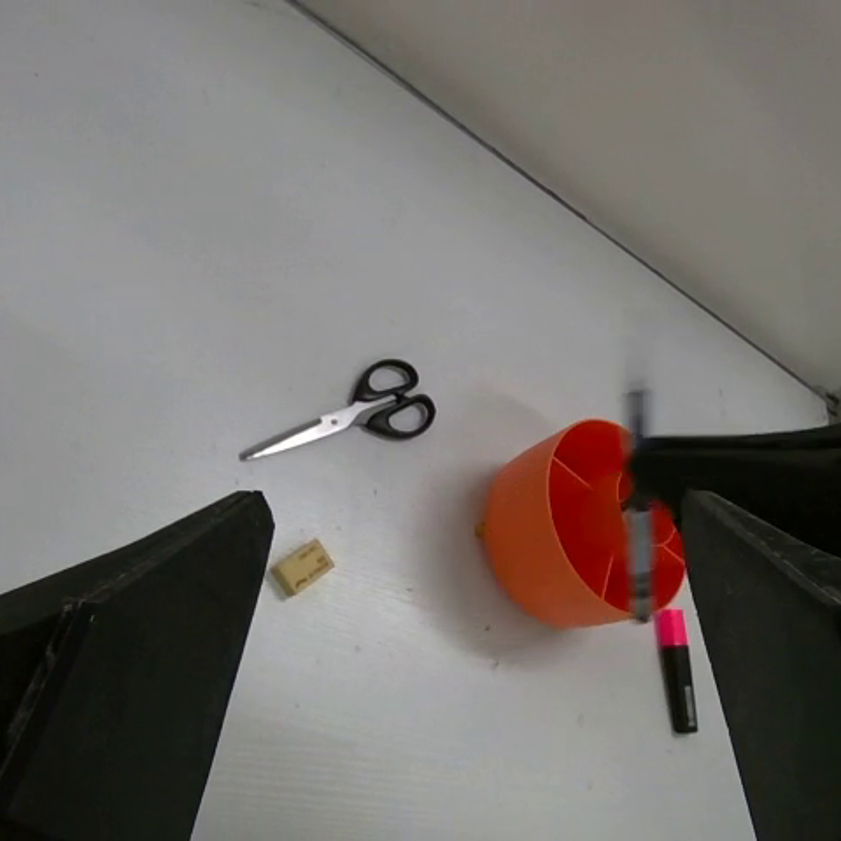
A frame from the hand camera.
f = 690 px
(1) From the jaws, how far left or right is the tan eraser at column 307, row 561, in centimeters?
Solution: 11.5 centimeters left
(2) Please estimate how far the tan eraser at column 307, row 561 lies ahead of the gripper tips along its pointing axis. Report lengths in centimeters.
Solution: Roughly 12.5 centimeters
